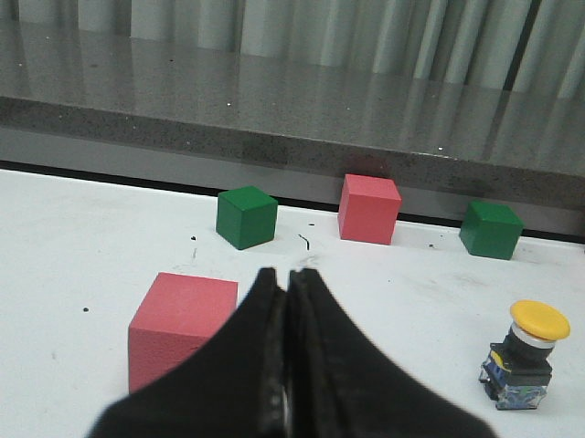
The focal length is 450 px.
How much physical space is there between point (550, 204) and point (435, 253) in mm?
177

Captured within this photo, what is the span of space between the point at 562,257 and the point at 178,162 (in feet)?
1.614

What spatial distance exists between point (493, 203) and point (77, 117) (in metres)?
0.533

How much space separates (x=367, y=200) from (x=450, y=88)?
65.9cm

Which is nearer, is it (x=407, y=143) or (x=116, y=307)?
(x=116, y=307)

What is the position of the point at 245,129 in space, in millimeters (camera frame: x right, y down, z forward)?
(-59, -87, 557)

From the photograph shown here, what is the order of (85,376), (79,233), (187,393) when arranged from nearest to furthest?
(187,393) → (85,376) → (79,233)

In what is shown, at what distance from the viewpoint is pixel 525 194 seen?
1.868 ft

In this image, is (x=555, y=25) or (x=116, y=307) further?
(x=555, y=25)

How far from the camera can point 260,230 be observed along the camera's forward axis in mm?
485

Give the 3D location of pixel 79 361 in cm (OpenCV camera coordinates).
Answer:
(-15.1, 11.5, 32.0)

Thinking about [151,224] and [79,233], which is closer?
[79,233]

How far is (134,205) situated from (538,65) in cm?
102.3

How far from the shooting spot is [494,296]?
0.460 metres

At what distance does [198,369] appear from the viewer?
0.070 metres

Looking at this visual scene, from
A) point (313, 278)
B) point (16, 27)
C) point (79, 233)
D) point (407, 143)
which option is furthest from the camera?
point (16, 27)

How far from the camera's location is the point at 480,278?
19.20 inches

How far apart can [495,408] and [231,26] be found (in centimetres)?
101.6

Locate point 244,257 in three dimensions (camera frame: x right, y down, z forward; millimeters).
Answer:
(-51, 62, 468)

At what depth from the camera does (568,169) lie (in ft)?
1.888

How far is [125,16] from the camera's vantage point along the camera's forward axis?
1.126 meters

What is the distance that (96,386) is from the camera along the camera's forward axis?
0.302 meters

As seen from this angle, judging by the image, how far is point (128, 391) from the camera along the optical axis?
300 mm
